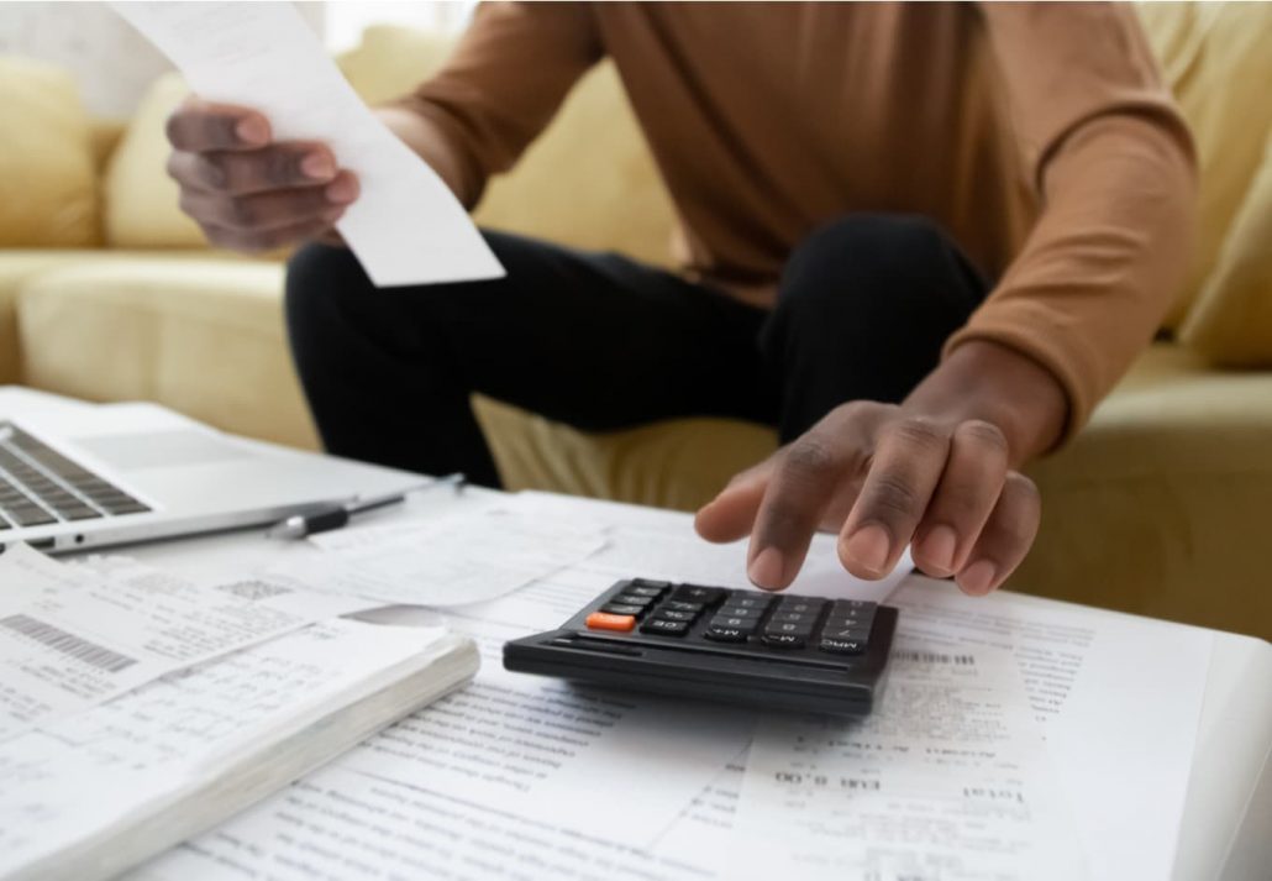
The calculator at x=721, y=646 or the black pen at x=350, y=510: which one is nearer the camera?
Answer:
The calculator is the nearer one.
